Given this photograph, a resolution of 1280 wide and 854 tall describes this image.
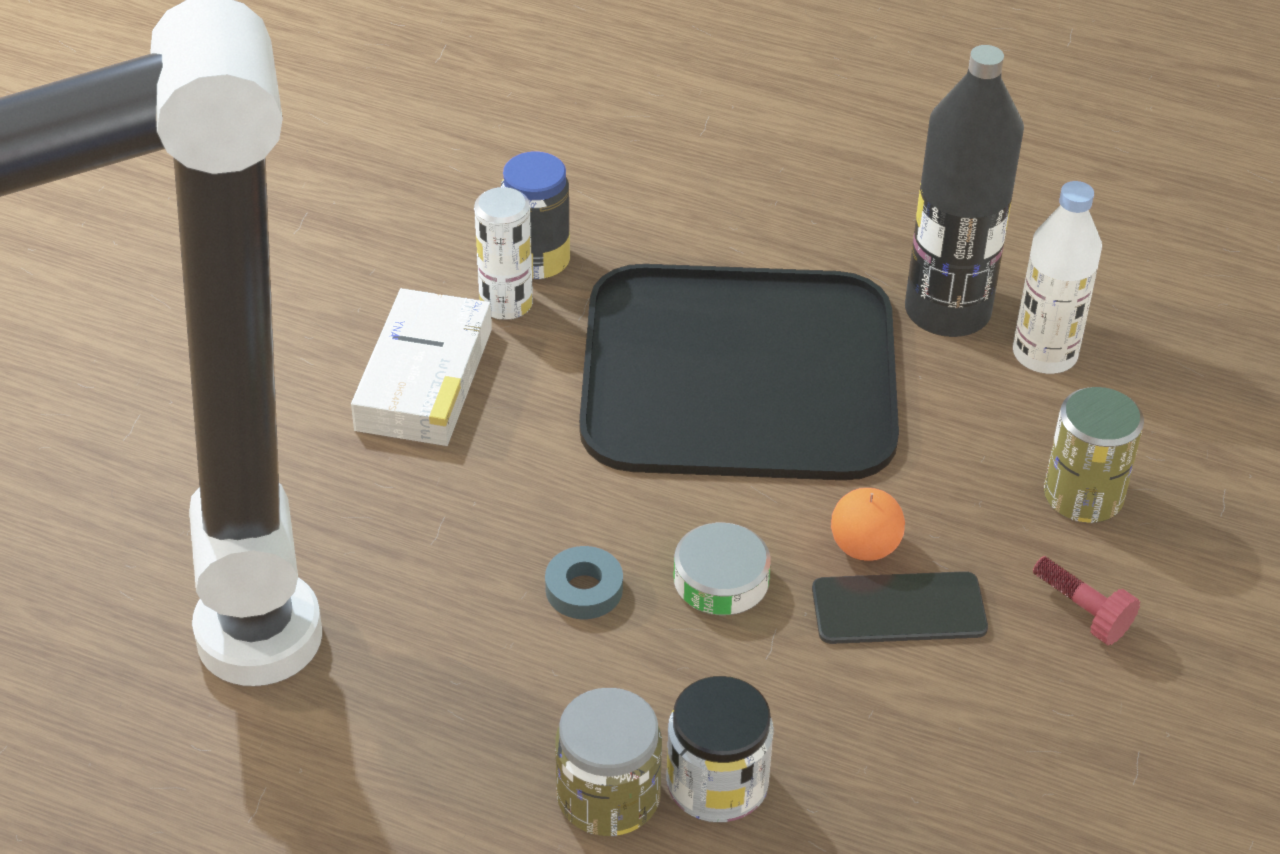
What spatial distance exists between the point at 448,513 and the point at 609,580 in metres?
0.18

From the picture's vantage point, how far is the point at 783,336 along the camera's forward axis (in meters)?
2.17

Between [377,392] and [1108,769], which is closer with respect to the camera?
[1108,769]

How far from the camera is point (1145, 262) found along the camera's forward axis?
2.26 meters

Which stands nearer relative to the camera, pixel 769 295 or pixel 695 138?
pixel 769 295

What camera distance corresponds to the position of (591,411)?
82.42 inches

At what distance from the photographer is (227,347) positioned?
161.0 cm

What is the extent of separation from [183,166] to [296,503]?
56.6 centimetres

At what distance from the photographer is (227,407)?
5.426 ft

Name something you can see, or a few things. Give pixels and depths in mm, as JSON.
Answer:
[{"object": "tray", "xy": [739, 373], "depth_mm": 2132}]

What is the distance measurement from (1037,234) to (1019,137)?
0.316ft

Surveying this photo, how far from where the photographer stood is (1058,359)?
212.8 centimetres

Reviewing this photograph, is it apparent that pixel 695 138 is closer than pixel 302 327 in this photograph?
No

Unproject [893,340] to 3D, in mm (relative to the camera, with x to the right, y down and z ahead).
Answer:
(250, -85, 2154)

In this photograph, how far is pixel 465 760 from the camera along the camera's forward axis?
1814 millimetres

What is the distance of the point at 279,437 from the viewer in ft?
6.79

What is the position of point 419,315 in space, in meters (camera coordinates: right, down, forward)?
(-0.215, -0.109, 2.134)

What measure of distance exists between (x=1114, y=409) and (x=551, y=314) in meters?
0.57
